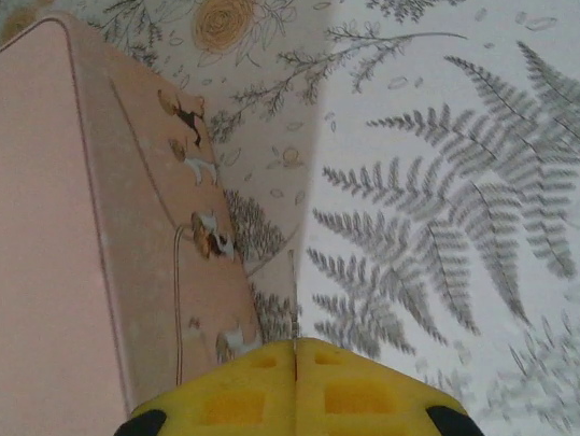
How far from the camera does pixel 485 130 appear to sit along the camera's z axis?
0.559ft

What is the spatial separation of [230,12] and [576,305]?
21.4 cm

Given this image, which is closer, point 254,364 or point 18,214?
point 254,364

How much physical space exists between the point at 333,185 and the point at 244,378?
13.0 cm

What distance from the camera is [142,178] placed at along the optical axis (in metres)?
0.156

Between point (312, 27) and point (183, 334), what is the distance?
157mm

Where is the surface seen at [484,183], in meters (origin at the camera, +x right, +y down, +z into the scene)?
(0.078, -0.014, 0.168)

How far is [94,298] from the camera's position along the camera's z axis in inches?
5.02

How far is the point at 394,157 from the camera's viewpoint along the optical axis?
18.4 centimetres

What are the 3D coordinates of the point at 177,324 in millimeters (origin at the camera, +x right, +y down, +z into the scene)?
(-39, 36, 144)

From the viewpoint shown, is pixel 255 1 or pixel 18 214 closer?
pixel 18 214

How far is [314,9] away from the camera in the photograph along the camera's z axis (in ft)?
0.684

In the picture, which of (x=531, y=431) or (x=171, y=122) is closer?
(x=531, y=431)

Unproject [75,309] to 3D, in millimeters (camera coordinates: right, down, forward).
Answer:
(-66, 28, 130)

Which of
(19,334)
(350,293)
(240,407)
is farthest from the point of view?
(350,293)

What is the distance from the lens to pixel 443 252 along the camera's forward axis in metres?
0.171

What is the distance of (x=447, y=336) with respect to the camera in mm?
167

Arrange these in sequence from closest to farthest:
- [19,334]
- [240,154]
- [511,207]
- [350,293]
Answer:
1. [19,334]
2. [511,207]
3. [350,293]
4. [240,154]

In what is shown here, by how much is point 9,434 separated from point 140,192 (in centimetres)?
8.7

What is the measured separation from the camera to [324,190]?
19.5cm

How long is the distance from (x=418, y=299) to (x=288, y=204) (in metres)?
0.072

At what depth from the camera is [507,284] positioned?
0.528 ft

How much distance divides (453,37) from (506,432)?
0.524 feet
